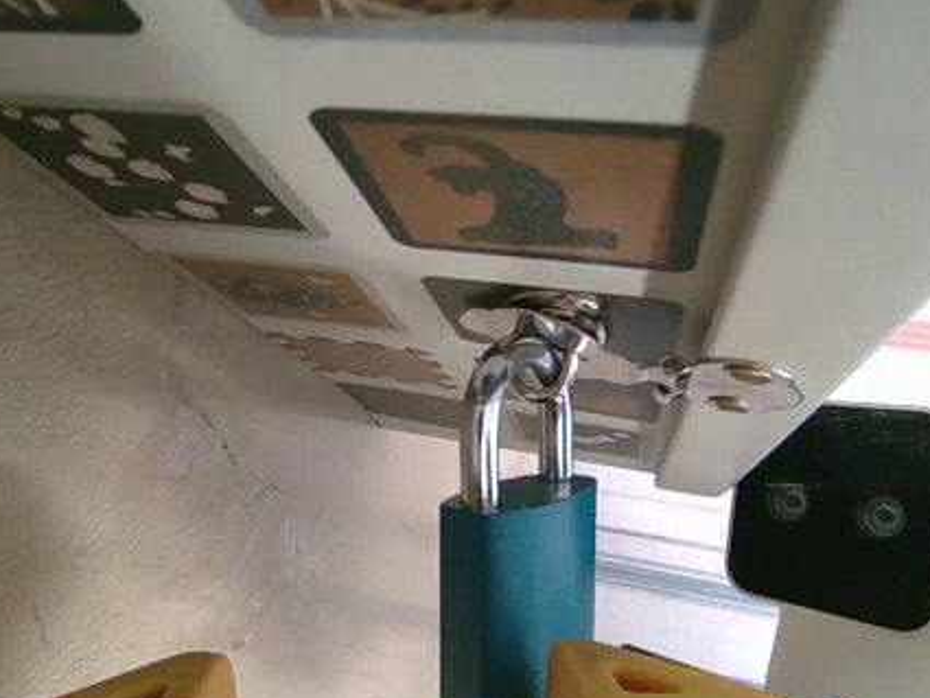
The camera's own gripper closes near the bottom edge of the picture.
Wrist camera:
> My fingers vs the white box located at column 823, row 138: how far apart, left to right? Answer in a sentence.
The lateral offset of the white box located at column 823, row 138 from the gripper fingertips is 2.4 cm right.
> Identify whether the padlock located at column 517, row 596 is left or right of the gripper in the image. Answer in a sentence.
With the gripper as reference, the padlock located at column 517, row 596 sits to the right.
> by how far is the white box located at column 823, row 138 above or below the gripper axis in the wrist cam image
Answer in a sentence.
For the arm to point straight at the white box located at column 823, row 138, its up/down shift in the gripper's own frame is 6.3 cm up.
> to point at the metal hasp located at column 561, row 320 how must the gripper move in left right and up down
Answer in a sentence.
The alignment correction needed for the metal hasp located at column 561, row 320 in the gripper's own frame is 1.7 cm right and 3.8 cm up.
